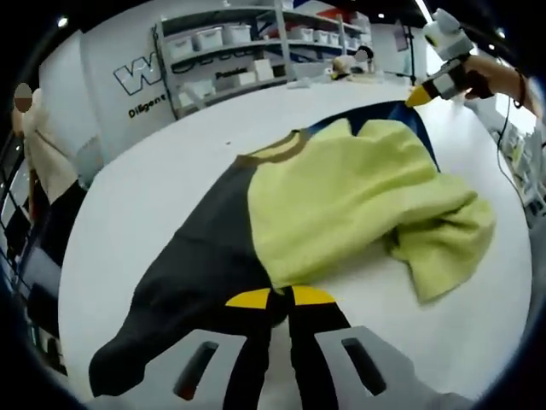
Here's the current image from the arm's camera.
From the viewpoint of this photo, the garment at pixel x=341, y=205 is 0.141 meters away.
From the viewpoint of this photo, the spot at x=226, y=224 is 0.170 meters away.
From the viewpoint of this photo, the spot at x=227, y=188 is 0.212 meters away.
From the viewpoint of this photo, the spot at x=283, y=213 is 0.160 meters away.
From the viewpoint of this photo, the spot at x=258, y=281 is 0.116 meters away.
